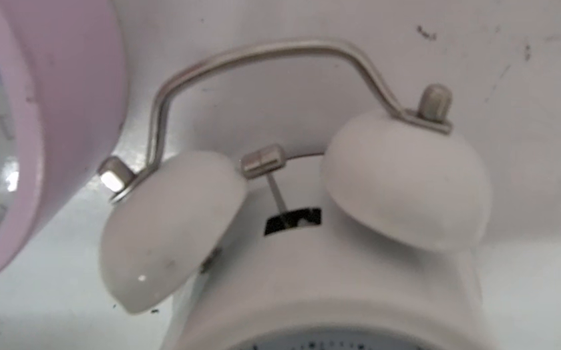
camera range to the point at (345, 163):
8.2 cm.
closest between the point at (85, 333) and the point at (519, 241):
The point at (519, 241).
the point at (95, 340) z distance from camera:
14.7 cm.
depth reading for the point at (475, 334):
7.1 cm.
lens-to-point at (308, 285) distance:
7.3 cm.
